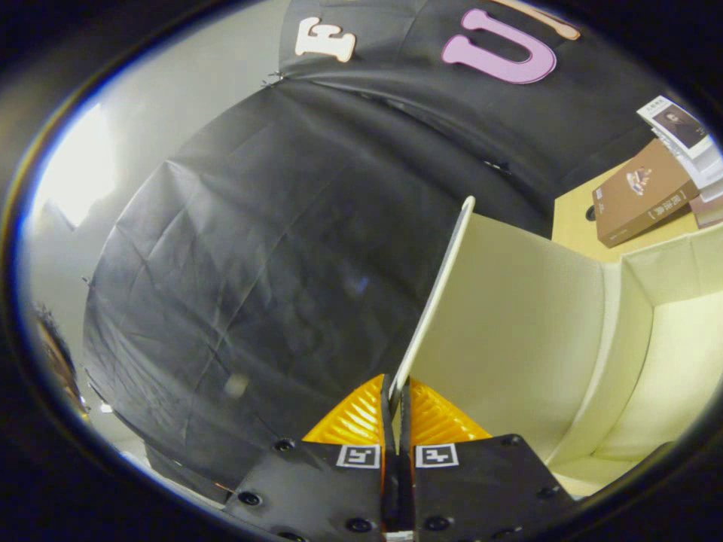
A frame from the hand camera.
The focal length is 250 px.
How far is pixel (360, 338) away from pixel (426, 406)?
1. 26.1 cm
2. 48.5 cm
2. 48.5 cm
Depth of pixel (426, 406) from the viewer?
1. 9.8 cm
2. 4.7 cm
1. 9.8 cm
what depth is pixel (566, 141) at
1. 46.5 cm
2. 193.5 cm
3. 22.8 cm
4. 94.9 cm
1. 46.5 cm
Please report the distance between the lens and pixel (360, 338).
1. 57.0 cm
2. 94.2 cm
1. 57.0 cm
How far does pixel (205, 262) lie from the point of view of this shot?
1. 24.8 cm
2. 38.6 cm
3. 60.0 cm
3. 60.0 cm
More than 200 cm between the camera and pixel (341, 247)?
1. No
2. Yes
1. No
